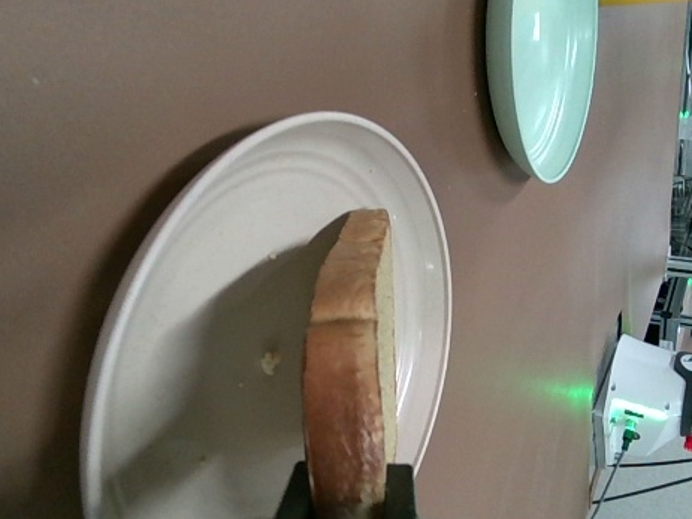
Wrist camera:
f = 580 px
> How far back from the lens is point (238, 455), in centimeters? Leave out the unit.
20.9
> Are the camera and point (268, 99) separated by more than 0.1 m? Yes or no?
yes
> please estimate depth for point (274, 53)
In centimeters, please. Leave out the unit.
21.2
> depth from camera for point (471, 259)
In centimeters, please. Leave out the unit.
38.2
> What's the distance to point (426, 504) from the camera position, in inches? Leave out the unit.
14.7
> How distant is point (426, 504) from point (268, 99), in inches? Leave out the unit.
11.1
